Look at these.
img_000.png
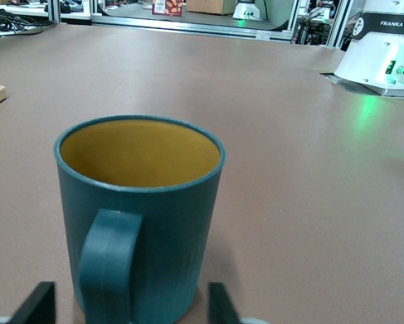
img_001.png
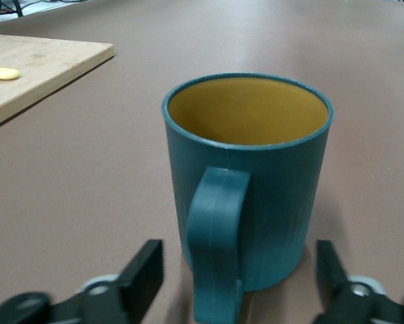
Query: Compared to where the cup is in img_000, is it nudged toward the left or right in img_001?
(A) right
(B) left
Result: A
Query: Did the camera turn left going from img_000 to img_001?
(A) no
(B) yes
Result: B
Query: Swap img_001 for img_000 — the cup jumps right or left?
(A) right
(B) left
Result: B
